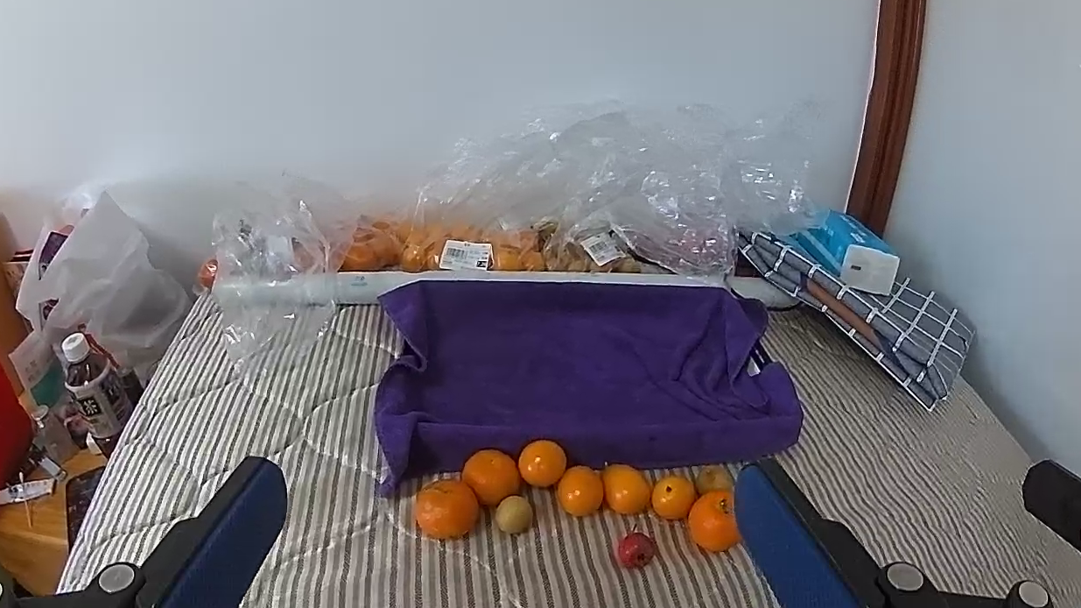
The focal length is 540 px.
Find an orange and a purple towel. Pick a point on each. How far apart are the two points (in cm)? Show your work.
Orange: pixel (494, 476), depth ≈ 35.0 cm
Purple towel: pixel (620, 373), depth ≈ 47.9 cm
Difference across the image ≈ 12.2 cm
Depth difference = 47.9 - 35.0 = 12.9 cm
Total distance = √(difference across the image² + depth difference²) = √(12.2² + 12.9²) = 17.8 cm
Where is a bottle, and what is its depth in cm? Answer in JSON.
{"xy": [94, 385], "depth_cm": 42.8}
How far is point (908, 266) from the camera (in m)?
0.679
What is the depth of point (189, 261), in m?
0.676
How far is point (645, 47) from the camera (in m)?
0.610
